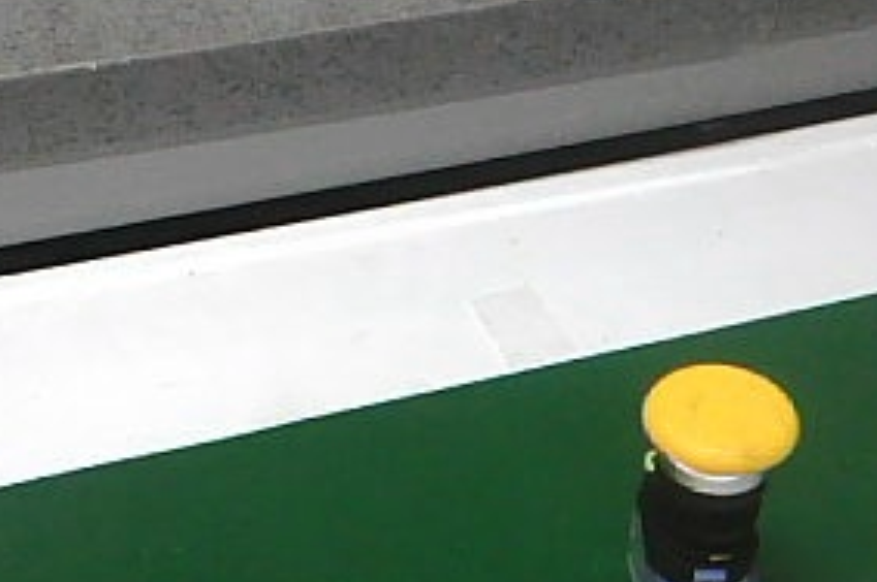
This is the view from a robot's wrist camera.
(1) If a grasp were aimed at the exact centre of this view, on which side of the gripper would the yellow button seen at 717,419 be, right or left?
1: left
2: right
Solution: 2
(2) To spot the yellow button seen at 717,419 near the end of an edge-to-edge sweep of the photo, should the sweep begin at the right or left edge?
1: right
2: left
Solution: 2
